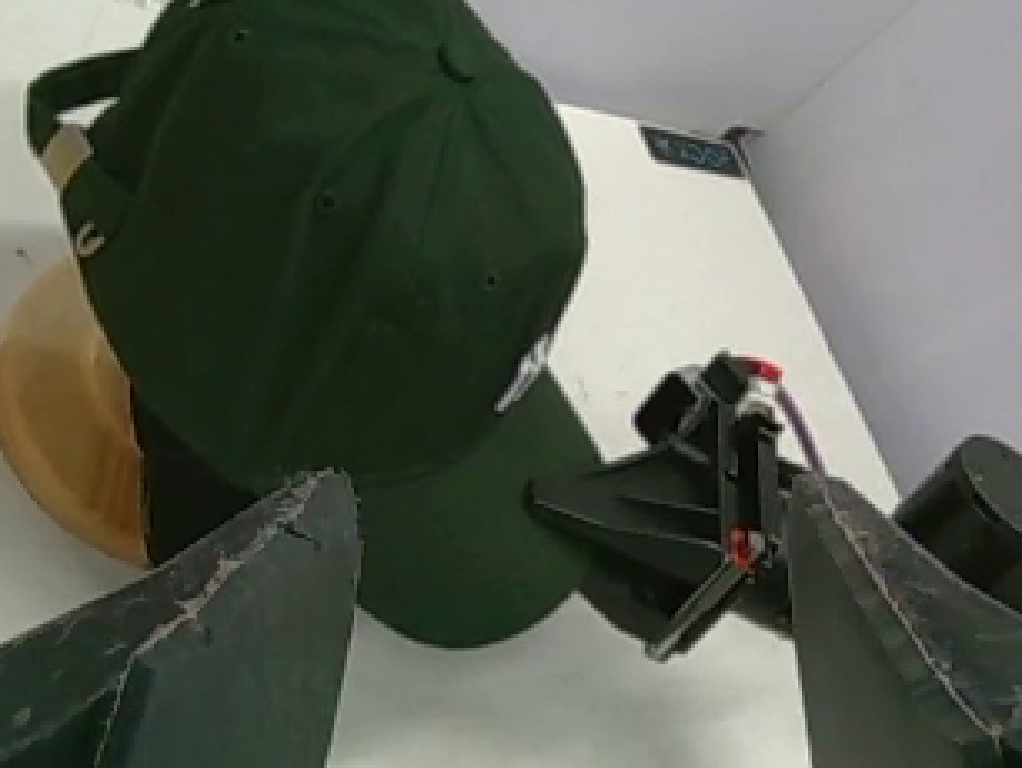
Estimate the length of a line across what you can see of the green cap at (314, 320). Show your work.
Real size ≈ 15.5 cm
Opposite edges: (135, 386), (584, 222)
Apparent size = √((584 - 135)² + (386 - 222)²) = 478 px
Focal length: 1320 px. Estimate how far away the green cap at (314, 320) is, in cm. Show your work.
Distance from the camera = focal length × real size / apparent size = 1320 × 15.5 / 478 = 42.8 cm
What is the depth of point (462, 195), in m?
0.41
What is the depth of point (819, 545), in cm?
12.4
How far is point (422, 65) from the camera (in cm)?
41.9
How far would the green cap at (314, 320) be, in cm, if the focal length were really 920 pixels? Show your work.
Distance from the camera = focal length × real size / apparent size = 920 × 15.5 / 478 = 29.8 cm
